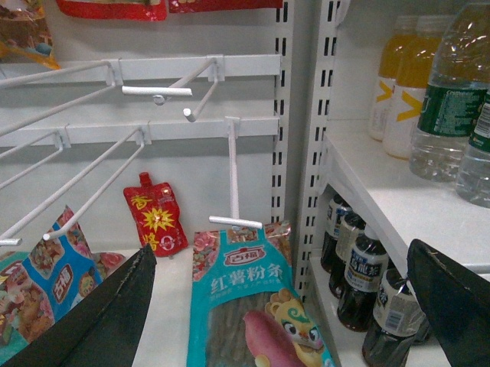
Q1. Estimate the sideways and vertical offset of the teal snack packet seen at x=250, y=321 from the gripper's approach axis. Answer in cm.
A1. Left 0.9 centimeters, then down 30.8 centimeters.

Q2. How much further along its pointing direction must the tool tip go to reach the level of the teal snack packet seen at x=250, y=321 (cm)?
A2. 20.4 centimeters.

